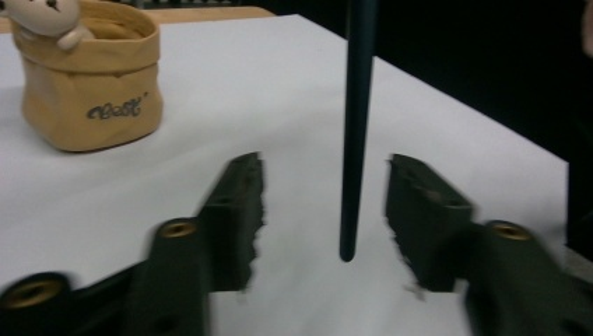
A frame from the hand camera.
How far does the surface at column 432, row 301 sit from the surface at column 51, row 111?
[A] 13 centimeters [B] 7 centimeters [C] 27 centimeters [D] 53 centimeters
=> C
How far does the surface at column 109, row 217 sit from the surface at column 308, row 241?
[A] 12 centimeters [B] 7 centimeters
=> A
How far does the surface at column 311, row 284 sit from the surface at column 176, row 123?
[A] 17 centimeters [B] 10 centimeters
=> A
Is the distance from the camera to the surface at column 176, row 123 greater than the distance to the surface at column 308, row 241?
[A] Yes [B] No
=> A
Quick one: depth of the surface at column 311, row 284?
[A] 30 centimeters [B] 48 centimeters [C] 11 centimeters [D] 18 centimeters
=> D
